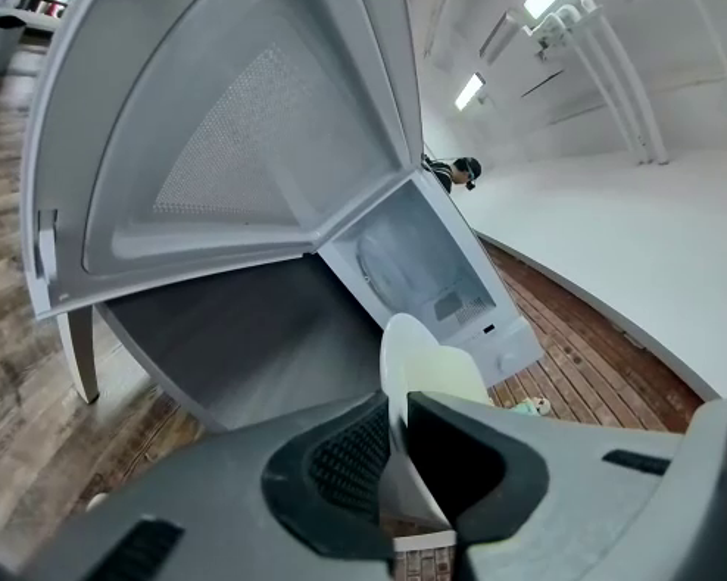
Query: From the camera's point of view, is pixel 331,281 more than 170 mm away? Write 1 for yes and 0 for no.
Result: 1
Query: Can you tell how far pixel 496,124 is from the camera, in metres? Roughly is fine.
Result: about 2.84 m
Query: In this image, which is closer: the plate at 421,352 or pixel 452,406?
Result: pixel 452,406
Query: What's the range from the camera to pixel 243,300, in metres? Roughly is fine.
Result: about 0.23 m
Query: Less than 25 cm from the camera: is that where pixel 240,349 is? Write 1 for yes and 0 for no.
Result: 1
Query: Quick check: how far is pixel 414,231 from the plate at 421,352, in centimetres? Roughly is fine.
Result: about 51 cm
